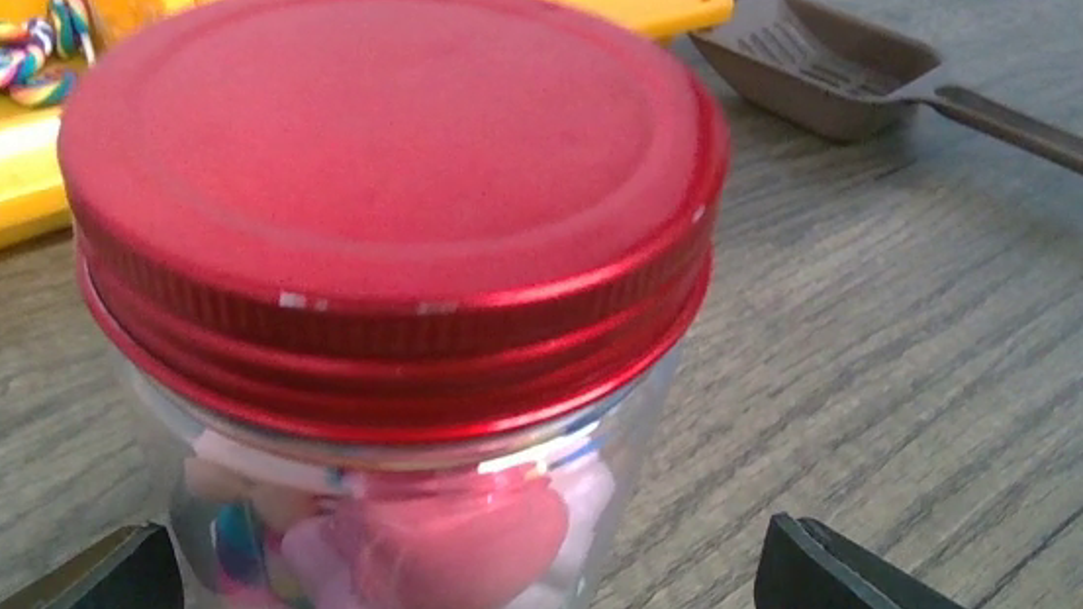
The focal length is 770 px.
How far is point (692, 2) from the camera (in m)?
0.347
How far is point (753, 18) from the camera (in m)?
0.383
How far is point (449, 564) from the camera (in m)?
0.074
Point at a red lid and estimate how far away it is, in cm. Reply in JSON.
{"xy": [392, 210], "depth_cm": 5.9}
